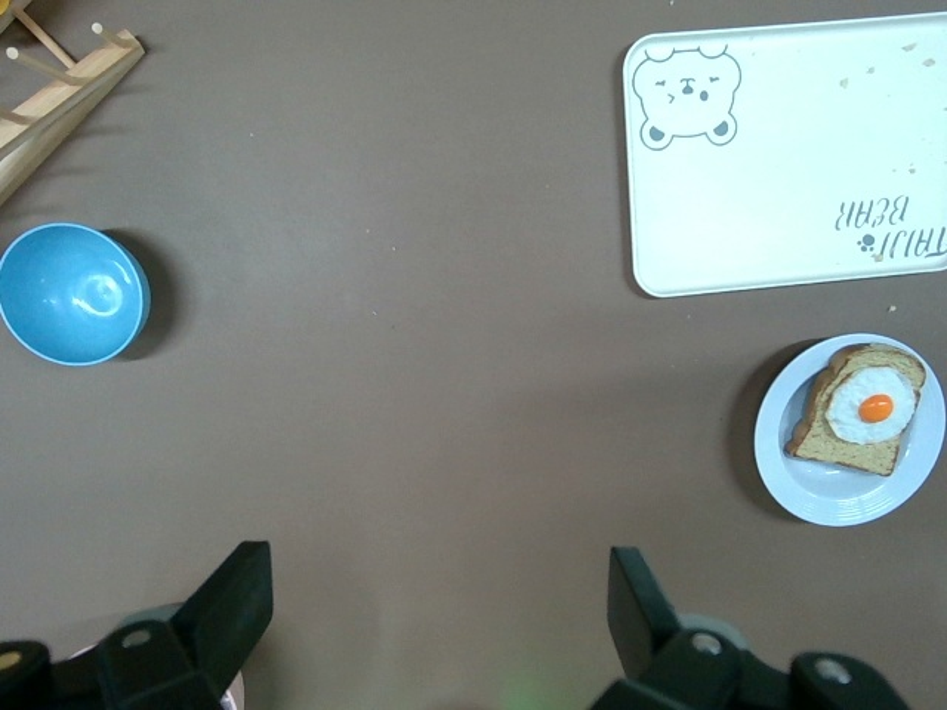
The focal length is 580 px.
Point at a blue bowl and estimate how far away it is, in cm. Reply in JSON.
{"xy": [73, 293], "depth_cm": 57.3}
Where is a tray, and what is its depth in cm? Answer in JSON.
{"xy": [784, 164], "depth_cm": 61.2}
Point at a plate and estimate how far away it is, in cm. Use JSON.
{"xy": [799, 490], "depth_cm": 64.4}
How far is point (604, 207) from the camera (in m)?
0.610
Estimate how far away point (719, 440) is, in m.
0.658
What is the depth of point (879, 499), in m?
0.649
